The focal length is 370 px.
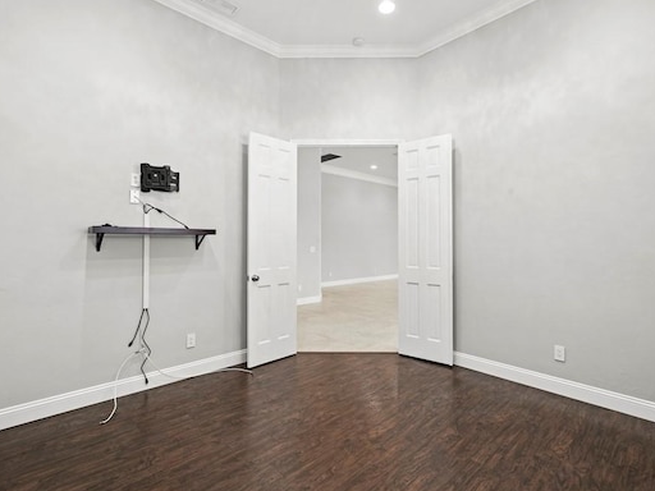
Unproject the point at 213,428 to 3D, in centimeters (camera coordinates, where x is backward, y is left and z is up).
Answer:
(-247, 73, -119)

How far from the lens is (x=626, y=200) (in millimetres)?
2486

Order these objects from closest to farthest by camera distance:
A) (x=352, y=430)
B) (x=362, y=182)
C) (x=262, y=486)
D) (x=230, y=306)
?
(x=262, y=486), (x=352, y=430), (x=230, y=306), (x=362, y=182)

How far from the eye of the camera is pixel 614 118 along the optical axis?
2.54 m

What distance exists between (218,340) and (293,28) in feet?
10.2

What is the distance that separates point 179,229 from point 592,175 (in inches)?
127

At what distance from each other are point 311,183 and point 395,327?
373 centimetres

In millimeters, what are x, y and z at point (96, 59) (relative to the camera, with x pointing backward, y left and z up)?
(-2925, 1689, 1370)

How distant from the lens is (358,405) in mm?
2731

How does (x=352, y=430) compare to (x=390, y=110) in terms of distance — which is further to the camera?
(x=390, y=110)

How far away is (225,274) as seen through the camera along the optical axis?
368 cm

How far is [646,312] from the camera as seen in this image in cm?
239

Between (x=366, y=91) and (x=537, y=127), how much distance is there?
1781 mm

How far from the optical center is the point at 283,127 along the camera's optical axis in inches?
161

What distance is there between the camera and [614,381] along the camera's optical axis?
2.52m

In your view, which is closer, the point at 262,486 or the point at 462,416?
the point at 262,486

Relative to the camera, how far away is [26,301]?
2612 mm

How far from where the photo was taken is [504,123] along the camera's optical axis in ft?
10.6

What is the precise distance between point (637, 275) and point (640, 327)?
36 cm

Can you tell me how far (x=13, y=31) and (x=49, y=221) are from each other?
1.23m

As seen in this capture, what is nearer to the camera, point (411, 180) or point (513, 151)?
point (513, 151)

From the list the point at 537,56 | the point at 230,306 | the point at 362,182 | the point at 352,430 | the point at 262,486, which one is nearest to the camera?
the point at 262,486

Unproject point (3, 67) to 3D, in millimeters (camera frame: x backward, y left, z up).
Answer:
(-2563, 2047, 1131)
